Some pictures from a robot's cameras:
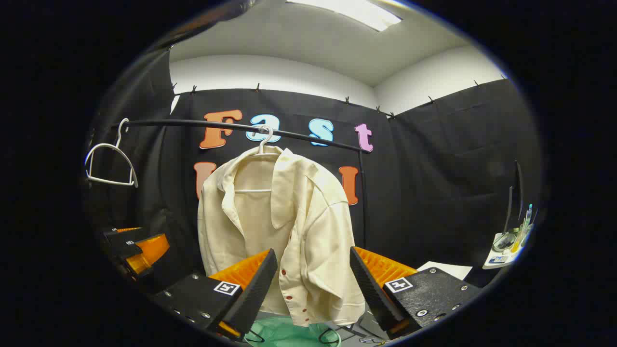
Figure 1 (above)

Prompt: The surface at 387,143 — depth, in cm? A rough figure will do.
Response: 133

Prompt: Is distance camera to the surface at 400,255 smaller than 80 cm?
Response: No

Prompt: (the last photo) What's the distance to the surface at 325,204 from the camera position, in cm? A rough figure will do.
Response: 33

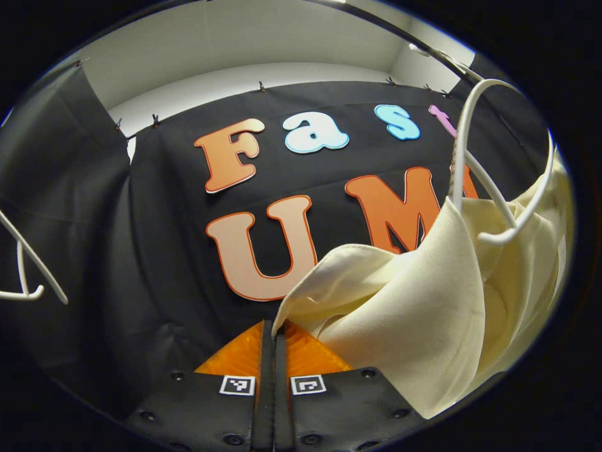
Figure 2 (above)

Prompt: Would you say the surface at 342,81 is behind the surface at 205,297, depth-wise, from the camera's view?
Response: Yes

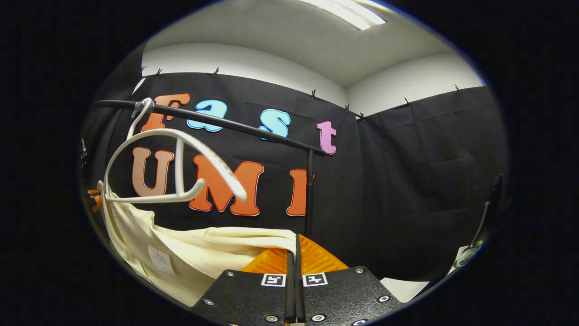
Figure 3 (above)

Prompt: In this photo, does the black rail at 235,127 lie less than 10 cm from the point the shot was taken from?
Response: No

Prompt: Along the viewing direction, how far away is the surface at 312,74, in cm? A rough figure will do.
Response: 182

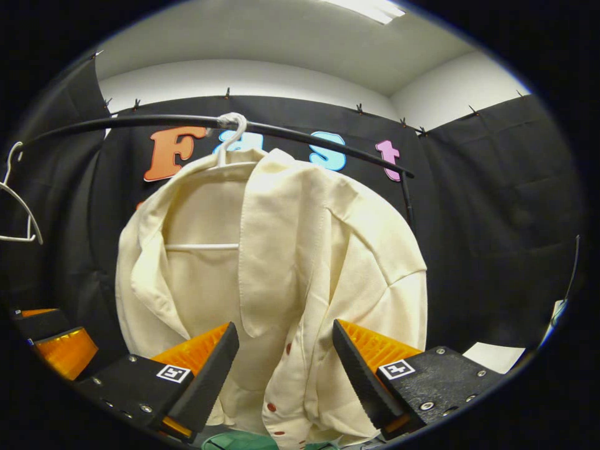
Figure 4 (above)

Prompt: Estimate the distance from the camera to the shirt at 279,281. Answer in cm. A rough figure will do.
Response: 19

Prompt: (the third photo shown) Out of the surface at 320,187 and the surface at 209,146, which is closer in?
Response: surface at 209,146

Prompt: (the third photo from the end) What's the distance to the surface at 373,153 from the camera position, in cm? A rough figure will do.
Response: 59

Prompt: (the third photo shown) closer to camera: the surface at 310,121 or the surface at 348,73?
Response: surface at 310,121

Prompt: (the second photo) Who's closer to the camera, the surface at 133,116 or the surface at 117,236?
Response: surface at 117,236

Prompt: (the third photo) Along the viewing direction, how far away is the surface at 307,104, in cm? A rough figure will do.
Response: 103

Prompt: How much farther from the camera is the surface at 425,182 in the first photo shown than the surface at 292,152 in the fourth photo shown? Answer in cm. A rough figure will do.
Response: 18

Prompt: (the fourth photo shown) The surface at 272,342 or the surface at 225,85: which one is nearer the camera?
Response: surface at 272,342

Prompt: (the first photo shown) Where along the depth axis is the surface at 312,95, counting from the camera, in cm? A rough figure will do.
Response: 117

